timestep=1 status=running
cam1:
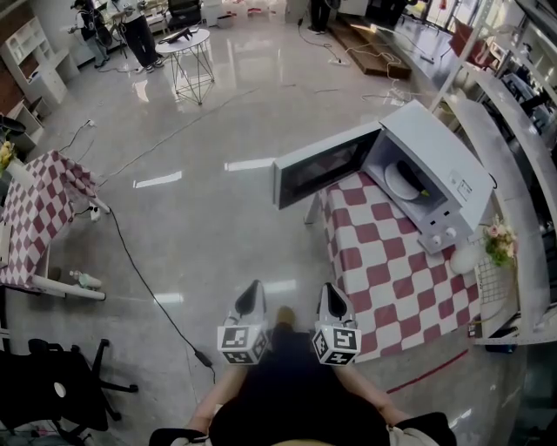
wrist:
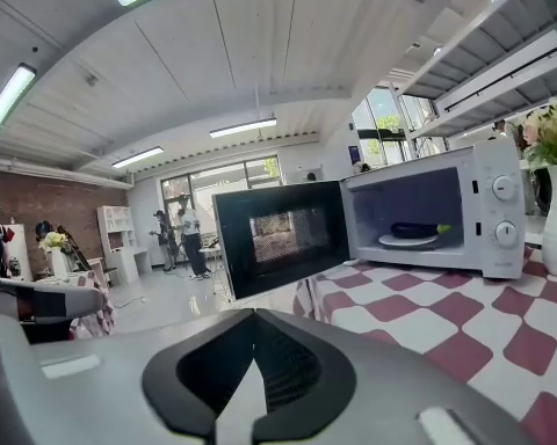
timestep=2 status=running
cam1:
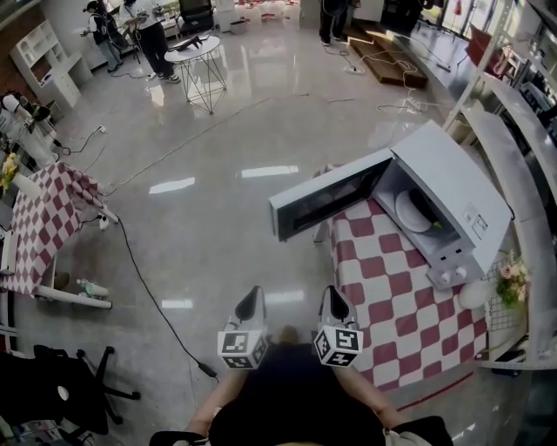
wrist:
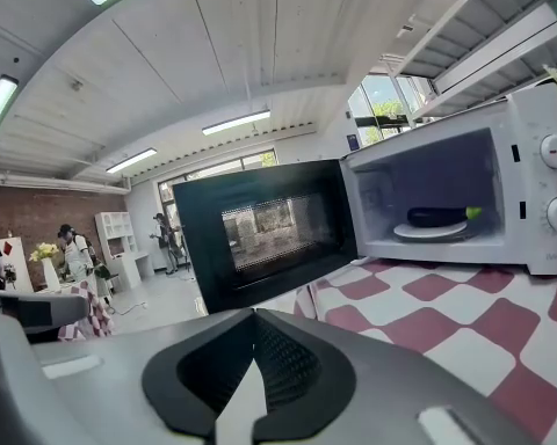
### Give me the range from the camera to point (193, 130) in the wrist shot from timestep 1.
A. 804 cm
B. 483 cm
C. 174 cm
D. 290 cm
D

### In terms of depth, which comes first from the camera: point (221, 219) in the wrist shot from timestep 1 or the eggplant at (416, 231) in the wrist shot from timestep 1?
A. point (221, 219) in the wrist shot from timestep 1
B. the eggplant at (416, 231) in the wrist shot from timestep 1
A

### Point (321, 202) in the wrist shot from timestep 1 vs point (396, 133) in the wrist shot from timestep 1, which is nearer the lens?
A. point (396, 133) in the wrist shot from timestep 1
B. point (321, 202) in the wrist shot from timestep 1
B

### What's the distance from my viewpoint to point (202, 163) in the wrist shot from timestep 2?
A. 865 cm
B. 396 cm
B

